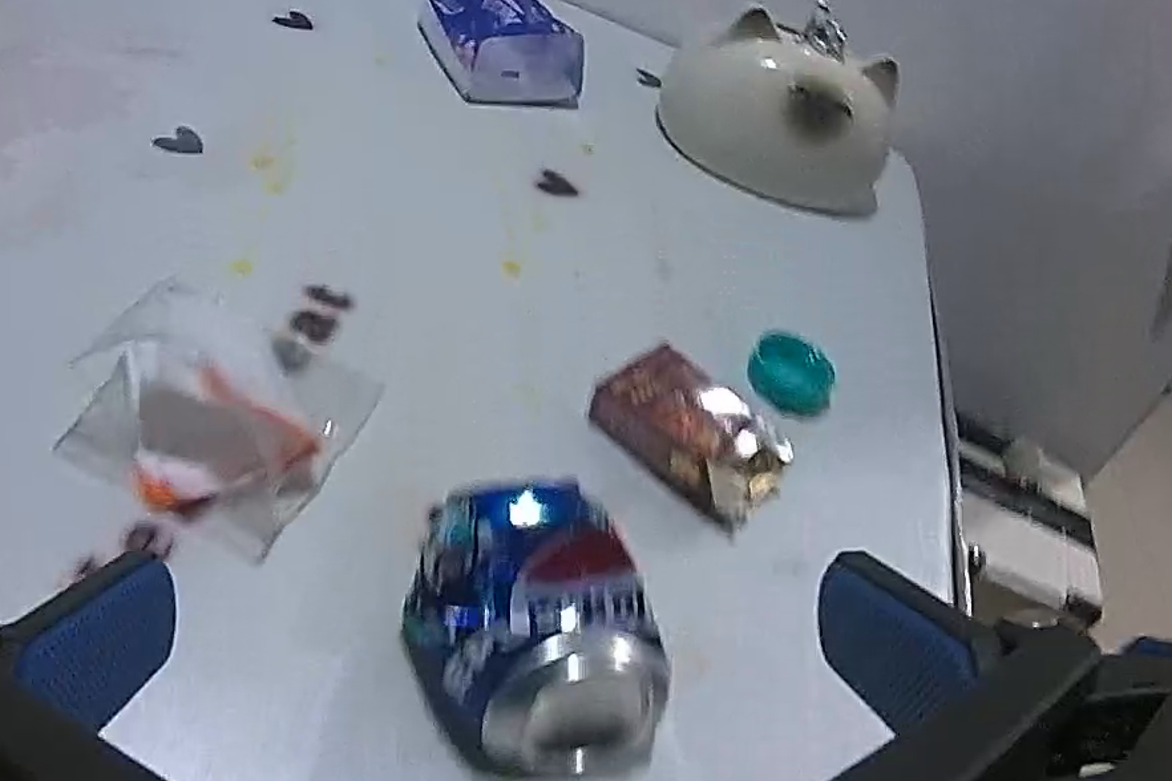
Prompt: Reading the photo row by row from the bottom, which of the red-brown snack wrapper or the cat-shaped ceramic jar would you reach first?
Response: The red-brown snack wrapper

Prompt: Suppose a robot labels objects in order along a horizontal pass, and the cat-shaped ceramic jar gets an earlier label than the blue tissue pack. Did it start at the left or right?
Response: Right

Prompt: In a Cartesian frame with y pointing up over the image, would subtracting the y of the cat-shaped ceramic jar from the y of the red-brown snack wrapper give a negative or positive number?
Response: Negative

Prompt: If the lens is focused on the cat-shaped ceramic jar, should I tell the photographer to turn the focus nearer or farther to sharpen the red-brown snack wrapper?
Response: Nearer

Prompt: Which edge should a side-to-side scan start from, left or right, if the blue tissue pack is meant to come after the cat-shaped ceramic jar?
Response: Right

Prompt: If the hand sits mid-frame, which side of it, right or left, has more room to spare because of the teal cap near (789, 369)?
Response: Left

